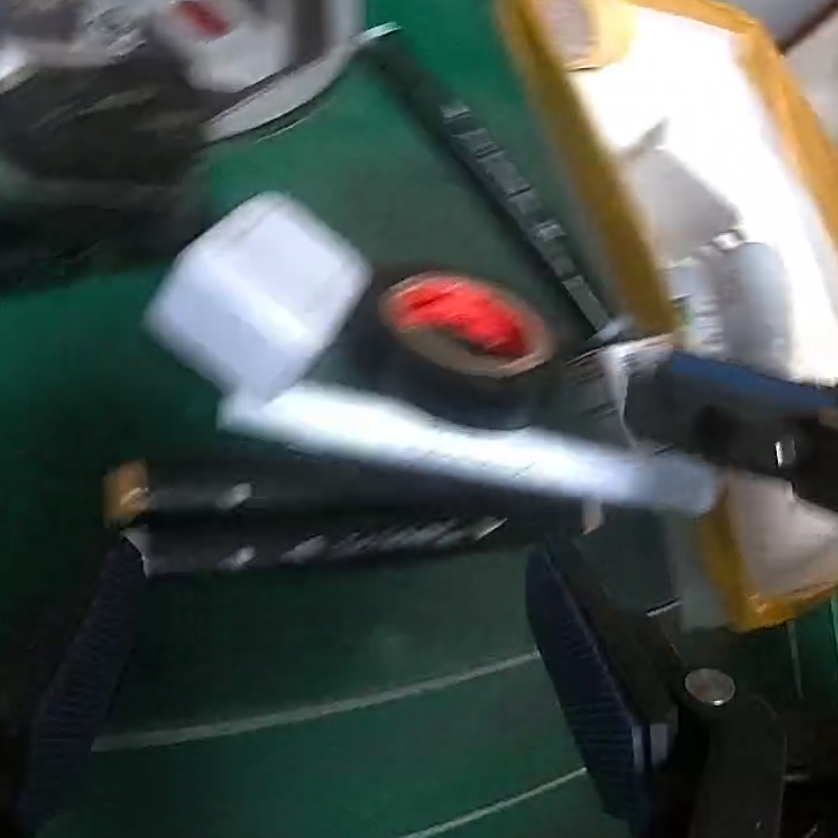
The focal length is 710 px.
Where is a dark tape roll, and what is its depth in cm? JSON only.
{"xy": [446, 341], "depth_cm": 18.8}
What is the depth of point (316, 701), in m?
0.174
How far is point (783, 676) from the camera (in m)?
0.248
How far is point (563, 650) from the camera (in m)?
0.097
